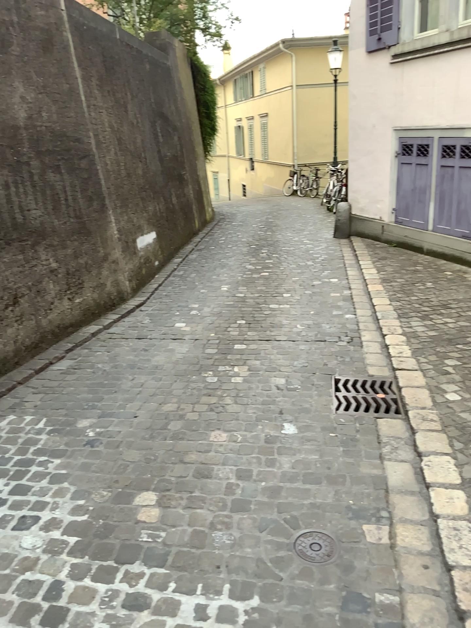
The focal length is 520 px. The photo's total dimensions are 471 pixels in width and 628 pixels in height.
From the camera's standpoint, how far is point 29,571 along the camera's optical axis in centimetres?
189

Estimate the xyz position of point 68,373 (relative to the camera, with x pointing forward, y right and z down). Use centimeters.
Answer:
(361, -116, 42)

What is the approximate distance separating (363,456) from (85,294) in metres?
2.94

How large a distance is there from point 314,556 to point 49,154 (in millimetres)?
3571

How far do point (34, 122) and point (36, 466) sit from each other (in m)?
2.70

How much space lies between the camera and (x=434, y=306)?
466 centimetres

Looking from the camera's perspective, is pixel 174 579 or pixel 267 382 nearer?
pixel 174 579

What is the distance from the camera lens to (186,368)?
3615mm

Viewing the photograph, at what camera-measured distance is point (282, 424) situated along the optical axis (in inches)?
112

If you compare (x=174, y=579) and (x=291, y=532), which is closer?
(x=174, y=579)

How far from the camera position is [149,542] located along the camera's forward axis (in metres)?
2.00

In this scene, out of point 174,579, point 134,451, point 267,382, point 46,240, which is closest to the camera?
point 174,579

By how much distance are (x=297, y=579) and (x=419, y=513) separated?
62 centimetres

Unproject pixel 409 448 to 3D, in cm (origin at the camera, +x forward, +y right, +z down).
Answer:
(255, 85, 67)

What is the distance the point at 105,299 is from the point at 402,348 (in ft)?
8.81

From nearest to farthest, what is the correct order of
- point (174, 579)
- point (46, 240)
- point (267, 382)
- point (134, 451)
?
point (174, 579), point (134, 451), point (267, 382), point (46, 240)

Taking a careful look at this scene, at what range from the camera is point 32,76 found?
4004mm

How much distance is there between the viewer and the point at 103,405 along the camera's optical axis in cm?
312

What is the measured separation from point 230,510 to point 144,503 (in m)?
0.37

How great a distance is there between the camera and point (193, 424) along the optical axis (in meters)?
2.87

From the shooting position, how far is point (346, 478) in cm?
236

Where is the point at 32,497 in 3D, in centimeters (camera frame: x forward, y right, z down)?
(229, -90, 82)
